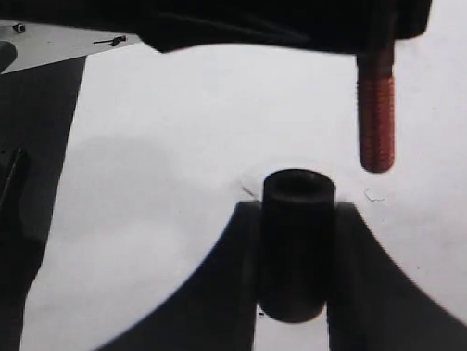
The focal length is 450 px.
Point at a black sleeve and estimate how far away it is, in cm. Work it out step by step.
Location: (297, 252)
Endpoints: (293, 323), (299, 169)
Span in the image = √((299 - 293)² + (323 - 169)²) = 154 px
Actual span ≈ 3.4 cm
Depth = focal length × actual span / span in the image = 450 × 3.4 / 154 = 9.9 cm
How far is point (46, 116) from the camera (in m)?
0.51
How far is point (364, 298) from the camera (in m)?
0.08
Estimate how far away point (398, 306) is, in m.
0.07
